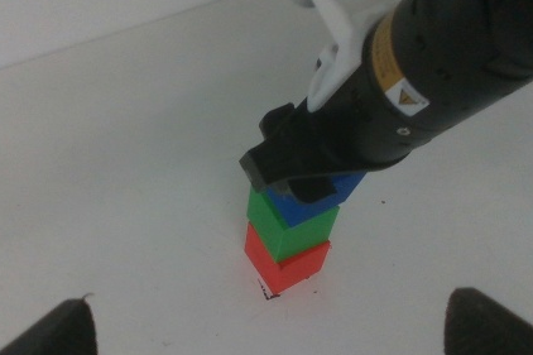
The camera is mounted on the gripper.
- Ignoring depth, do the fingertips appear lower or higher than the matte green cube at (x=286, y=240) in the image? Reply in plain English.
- In the image, the fingertips appear lower than the matte green cube at (x=286, y=240).
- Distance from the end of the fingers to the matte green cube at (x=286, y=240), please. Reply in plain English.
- Close to 31.2 centimetres.
